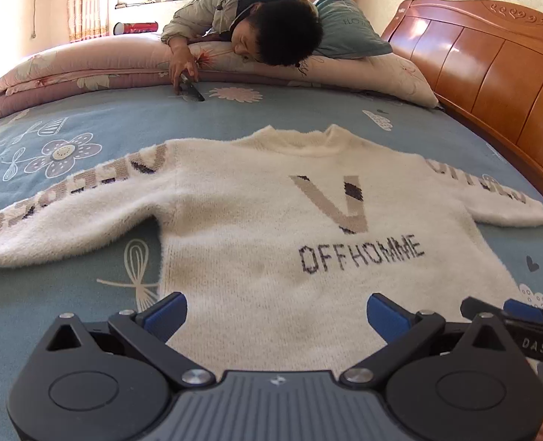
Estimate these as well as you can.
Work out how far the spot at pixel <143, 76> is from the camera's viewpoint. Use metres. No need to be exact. 0.76
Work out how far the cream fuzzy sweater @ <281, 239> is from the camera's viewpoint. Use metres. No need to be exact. 0.29
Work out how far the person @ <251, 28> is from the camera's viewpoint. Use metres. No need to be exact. 0.59
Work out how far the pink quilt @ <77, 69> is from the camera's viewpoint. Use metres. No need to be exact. 0.67
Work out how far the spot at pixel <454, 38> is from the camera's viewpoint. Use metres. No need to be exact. 0.88
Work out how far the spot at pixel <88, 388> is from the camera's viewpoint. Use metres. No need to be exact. 0.05
